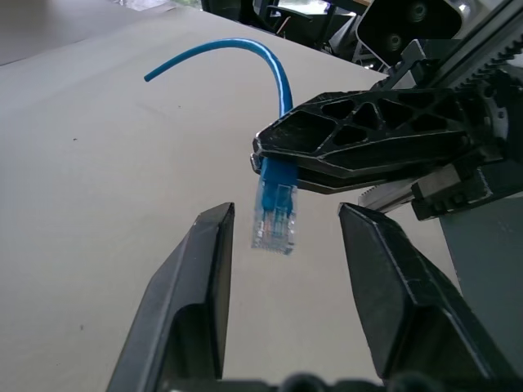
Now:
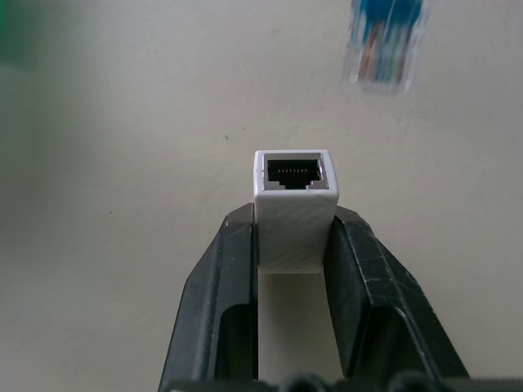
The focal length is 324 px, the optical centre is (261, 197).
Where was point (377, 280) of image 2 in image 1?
on the gripper
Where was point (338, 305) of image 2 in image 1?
on the gripper
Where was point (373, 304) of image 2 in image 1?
on the gripper
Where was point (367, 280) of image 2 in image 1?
on the gripper
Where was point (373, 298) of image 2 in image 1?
on the gripper
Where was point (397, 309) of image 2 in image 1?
on the gripper
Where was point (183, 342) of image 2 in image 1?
on the gripper
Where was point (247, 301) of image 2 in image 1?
on the gripper
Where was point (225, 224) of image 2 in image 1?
on the gripper
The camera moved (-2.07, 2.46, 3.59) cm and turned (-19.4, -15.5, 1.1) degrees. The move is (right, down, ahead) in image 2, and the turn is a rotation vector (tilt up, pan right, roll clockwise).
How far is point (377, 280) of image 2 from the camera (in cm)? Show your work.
Match in image 1: it moves with the camera, so can't triangulate
Depth ≈ 6.5 cm
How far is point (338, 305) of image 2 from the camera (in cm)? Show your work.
Match in image 1: it moves with the camera, so can't triangulate
Depth ≈ 7.6 cm
